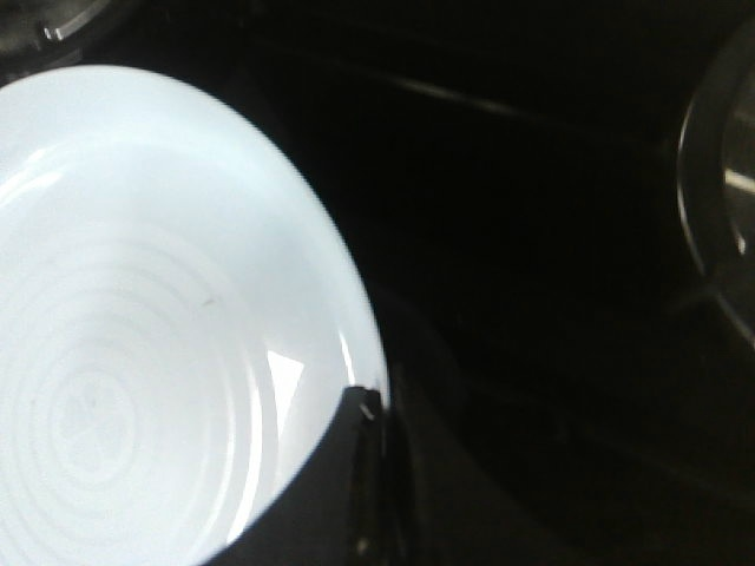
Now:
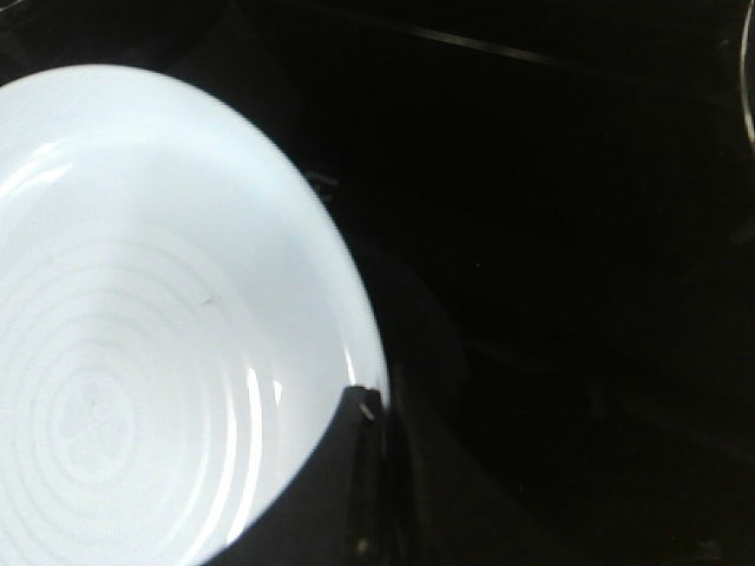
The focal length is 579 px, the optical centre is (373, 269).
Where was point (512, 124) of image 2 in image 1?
[489, 174]
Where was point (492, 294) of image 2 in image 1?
[470, 323]
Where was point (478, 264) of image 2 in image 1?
[458, 296]
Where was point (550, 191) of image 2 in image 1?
[521, 234]
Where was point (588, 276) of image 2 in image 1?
[552, 309]
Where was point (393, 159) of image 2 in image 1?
[384, 201]
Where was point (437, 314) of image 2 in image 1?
[421, 339]
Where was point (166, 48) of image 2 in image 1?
hidden
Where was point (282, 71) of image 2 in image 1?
[285, 118]
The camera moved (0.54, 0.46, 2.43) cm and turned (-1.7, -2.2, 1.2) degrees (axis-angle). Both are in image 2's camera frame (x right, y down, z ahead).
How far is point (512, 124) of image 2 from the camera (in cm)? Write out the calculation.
Match in image 1: (489, 174)
Lens distortion: small
Without the rotation = (489, 174) rotated by (1.7, 2.2, -1.2) degrees = (511, 153)
Shift in y = 153 - 124 = 29 px
Pixels from centre = 153 - 269 = -116 px
Depth = (focal length * move down - pixels from centre * move ahead) / shift = (579 * 0.46 - (-116) * 2.43) / 29 = (266.34 - (-281.88)) / 29 = 548.22 / 29 = 18.9 cm
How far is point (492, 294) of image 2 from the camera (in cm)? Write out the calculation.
Match in image 1: (470, 323)
Lens distortion: small
Without the rotation = (470, 323) rotated by (1.7, 2.2, -1.2) degrees = (494, 304)
Shift in y = 304 - 294 = 10 px
Pixels from centre = 304 - 269 = 35 px
Depth = (focal length * move down - pixels from centre * move ahead) / shift = (579 * 0.46 - 35 * 2.43) / 10 = (266.34 - 85.05) / 10 = 181.29 / 10 = 18.1 cm
